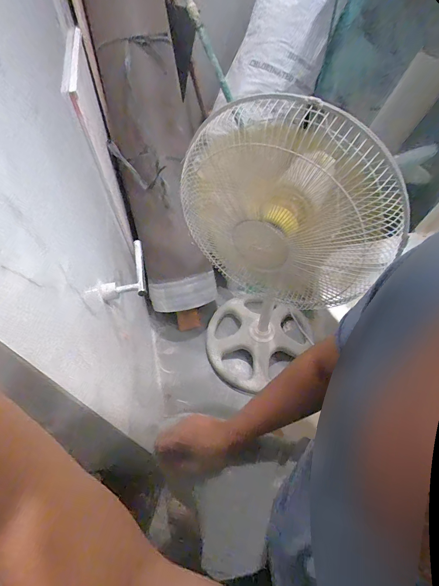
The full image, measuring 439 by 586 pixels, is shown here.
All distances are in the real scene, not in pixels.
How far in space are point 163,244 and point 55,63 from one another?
1.847 ft

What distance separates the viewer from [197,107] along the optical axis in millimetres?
1325

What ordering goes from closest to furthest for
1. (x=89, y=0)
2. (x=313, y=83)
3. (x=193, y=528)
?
(x=193, y=528)
(x=89, y=0)
(x=313, y=83)

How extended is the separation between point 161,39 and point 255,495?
1.243 metres

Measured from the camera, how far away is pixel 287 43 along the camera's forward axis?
1.061 metres

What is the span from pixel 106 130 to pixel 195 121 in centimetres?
50.3

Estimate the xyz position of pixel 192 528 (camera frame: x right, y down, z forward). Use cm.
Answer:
(-4.3, 37.7, 48.5)

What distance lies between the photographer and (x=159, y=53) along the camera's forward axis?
3.206 feet

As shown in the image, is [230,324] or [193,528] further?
[230,324]

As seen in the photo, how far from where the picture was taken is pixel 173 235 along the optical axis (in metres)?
1.084

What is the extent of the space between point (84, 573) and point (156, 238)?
3.198 feet

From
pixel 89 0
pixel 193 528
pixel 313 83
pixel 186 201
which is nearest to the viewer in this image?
pixel 193 528

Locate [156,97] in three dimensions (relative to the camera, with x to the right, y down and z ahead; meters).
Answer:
(-0.207, -0.646, 1.004)

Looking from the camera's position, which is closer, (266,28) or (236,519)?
(236,519)

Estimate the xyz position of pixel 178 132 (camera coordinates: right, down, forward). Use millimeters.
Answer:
(-135, -531, 1004)

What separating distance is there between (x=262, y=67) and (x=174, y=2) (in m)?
0.348

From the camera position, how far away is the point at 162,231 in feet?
3.539

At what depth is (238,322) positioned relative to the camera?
1.257 meters

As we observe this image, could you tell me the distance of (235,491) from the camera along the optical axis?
0.523m

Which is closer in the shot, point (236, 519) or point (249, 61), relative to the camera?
point (236, 519)

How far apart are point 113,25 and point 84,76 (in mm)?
195

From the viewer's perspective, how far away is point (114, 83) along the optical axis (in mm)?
954

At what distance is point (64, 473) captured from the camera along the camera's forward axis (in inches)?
9.59
